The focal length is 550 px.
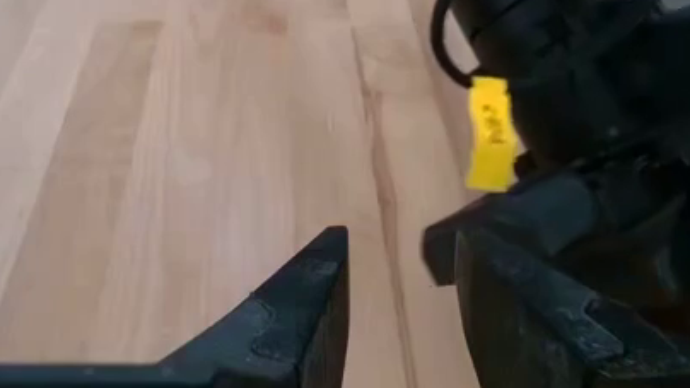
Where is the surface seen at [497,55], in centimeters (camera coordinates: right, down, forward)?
(5.6, -5.1, 20.0)

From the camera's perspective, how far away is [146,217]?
29.6cm

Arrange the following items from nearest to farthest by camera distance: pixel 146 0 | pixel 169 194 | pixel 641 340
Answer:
pixel 641 340 < pixel 169 194 < pixel 146 0

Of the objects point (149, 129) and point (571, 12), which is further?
point (149, 129)

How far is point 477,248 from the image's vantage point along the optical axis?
0.311 feet

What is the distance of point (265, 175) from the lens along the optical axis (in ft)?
1.032

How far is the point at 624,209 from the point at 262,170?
0.194 meters

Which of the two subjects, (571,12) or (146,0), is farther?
(146,0)

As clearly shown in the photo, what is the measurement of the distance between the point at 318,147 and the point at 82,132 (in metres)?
0.143

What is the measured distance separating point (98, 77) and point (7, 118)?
2.33 inches

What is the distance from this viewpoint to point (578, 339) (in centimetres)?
6.4

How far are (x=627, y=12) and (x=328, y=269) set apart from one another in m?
0.154

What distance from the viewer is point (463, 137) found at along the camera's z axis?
0.333 metres

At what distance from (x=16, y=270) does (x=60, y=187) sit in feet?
0.174

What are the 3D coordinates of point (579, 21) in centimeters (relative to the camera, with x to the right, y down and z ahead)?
(8.1, -6.0, 18.6)

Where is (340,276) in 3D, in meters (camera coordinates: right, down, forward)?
(-0.001, 0.013, 0.087)

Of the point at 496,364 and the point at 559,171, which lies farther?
the point at 559,171

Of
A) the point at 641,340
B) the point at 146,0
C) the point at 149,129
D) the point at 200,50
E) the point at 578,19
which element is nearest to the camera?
the point at 641,340

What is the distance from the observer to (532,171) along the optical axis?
0.678ft

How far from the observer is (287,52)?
0.383 metres

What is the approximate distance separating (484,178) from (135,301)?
0.172 meters

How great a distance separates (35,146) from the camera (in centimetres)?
32.7

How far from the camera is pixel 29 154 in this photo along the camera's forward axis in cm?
32.3
